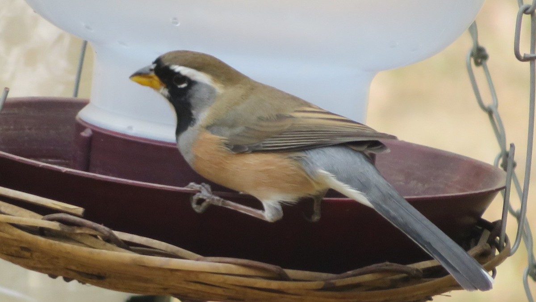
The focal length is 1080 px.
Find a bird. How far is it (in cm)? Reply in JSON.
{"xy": [287, 149], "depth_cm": 44.1}
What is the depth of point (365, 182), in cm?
43.4
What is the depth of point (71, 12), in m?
0.495
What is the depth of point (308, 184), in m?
0.434
